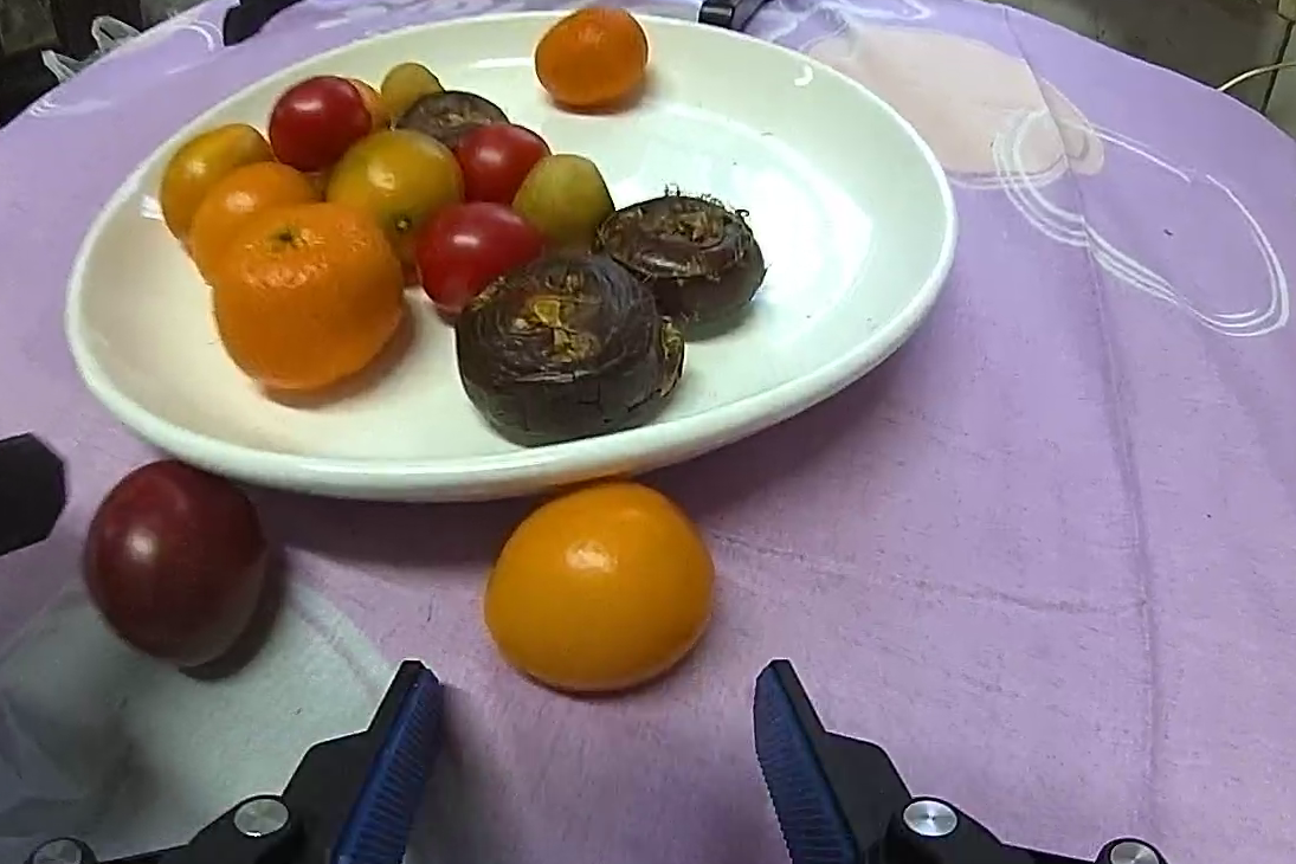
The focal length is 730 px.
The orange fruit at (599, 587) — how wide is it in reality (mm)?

39mm.

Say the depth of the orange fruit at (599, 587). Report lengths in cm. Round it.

11cm.

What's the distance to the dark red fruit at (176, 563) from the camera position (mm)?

111mm.

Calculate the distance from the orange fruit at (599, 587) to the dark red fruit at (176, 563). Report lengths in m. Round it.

0.07m.

